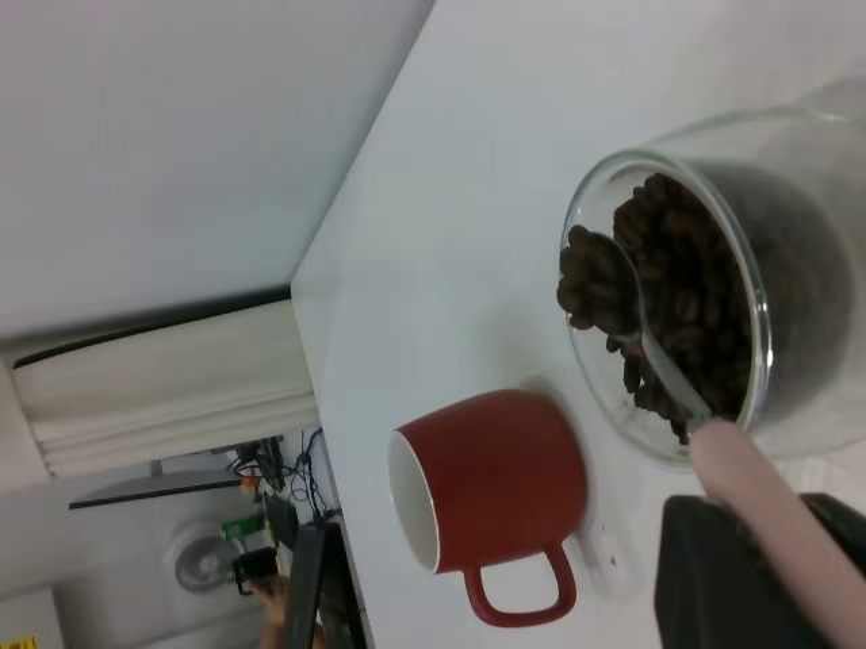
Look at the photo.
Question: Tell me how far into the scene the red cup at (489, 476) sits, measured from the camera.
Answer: It's 40.8 cm away.

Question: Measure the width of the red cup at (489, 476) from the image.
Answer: About 10.2 cm.

